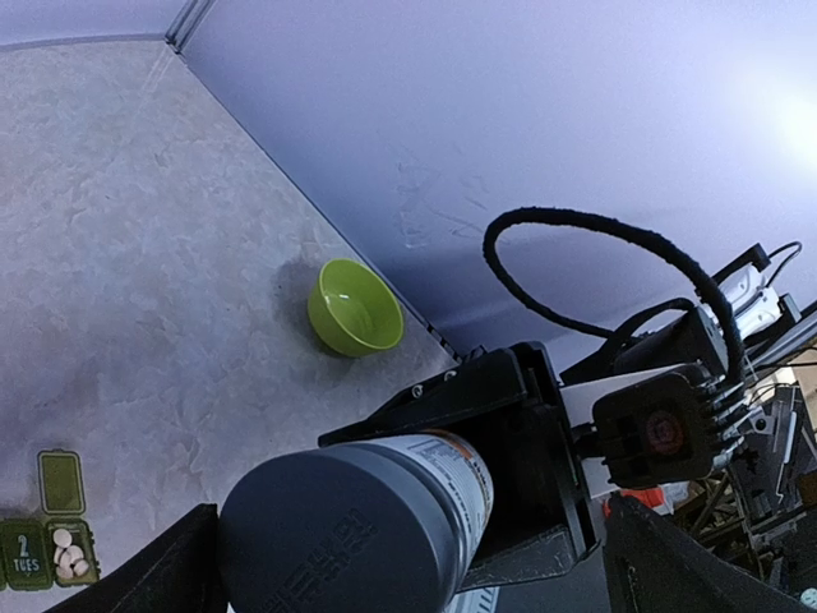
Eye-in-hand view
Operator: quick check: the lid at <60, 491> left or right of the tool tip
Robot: Left.
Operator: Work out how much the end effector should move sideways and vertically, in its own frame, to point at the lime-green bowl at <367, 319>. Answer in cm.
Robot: Left: 4.8 centimeters, down: 15.2 centimeters.
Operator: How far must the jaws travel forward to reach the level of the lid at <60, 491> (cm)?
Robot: 6.7 centimeters.
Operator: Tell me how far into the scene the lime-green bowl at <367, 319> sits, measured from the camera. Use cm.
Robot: 51.4 centimeters.
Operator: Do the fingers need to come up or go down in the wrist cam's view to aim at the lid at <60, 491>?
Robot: Down.
